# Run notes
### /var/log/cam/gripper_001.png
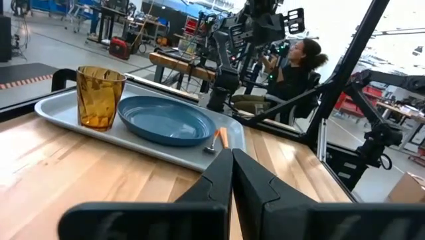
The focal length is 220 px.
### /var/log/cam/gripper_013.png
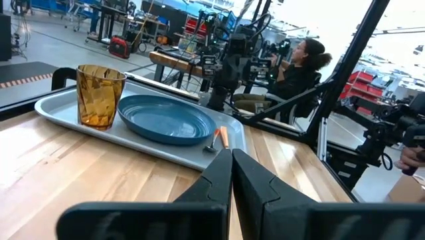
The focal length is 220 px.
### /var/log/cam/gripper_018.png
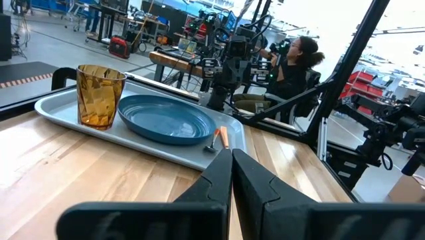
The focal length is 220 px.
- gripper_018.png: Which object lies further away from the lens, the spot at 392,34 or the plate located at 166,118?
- It would be the spot at 392,34.
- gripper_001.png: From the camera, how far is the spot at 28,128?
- 0.384 m from the camera.
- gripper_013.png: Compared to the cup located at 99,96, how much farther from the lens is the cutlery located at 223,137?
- Just about 0.186 m.
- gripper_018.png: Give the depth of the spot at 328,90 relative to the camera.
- Estimated at 0.715 m.
